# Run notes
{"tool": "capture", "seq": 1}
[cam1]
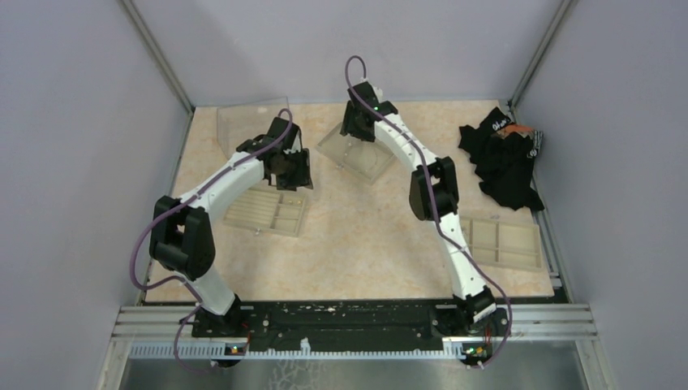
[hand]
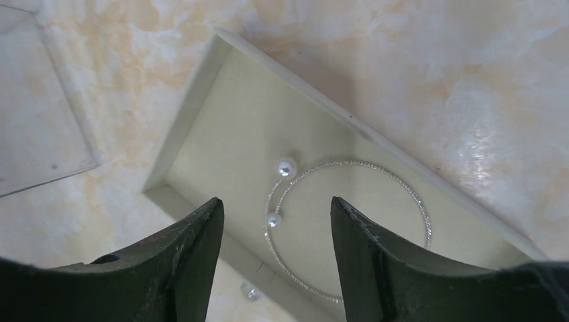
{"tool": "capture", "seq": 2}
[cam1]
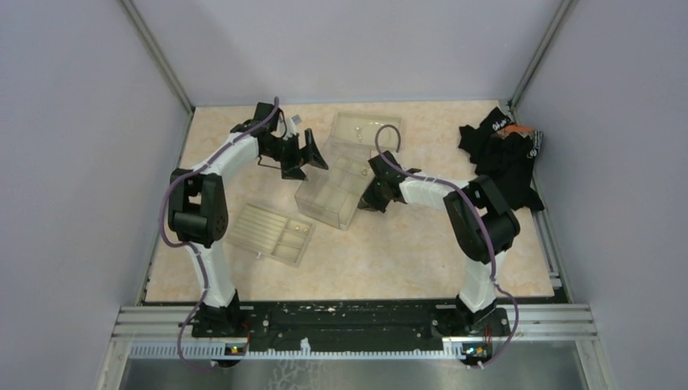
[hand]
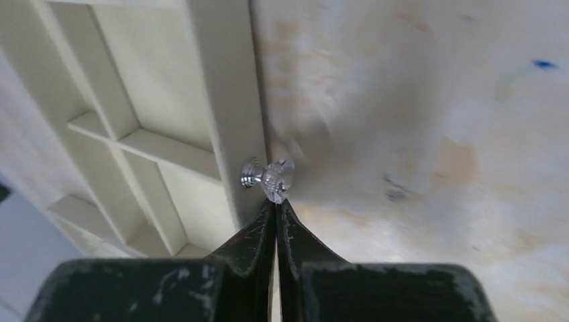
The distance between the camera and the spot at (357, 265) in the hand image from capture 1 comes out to 98 mm.
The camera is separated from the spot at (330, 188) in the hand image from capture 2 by 134 mm.
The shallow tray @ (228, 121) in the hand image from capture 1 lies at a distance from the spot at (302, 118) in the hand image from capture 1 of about 54 mm.
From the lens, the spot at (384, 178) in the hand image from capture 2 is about 116 mm away.
